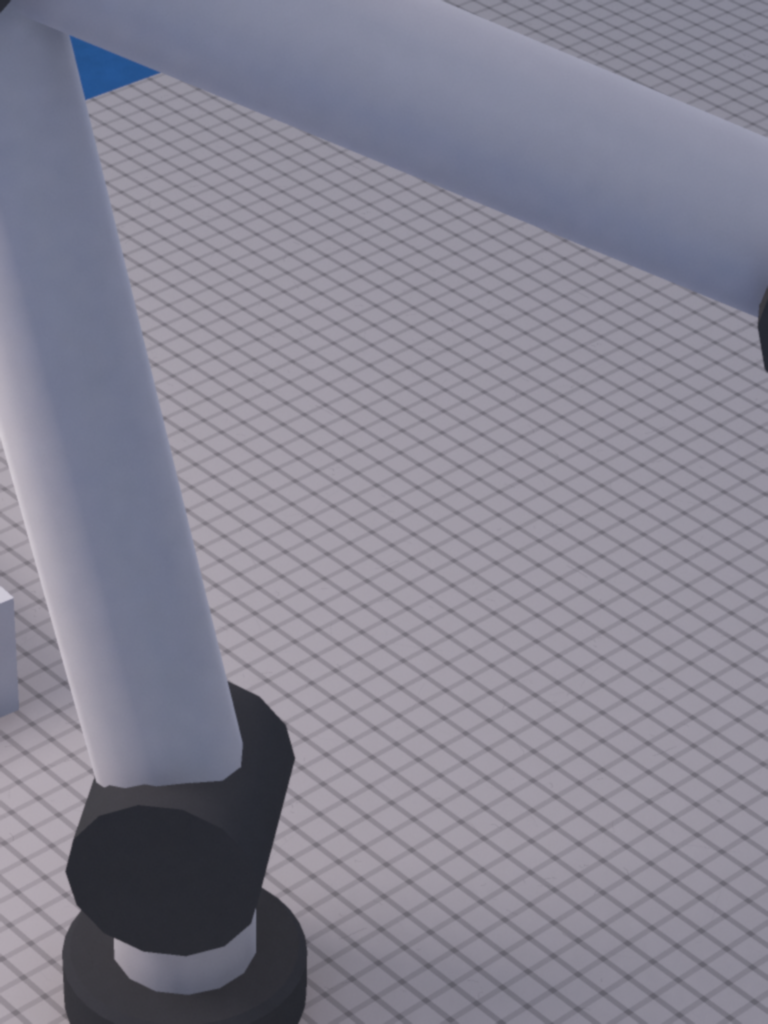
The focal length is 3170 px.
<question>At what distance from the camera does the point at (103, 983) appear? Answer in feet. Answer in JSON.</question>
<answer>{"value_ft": 4.9}</answer>
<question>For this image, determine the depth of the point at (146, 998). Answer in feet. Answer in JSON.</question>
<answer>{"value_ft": 4.9}</answer>
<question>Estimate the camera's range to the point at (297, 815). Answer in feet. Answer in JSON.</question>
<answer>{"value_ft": 5.4}</answer>
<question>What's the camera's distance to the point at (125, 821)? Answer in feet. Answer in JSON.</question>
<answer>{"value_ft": 4.6}</answer>
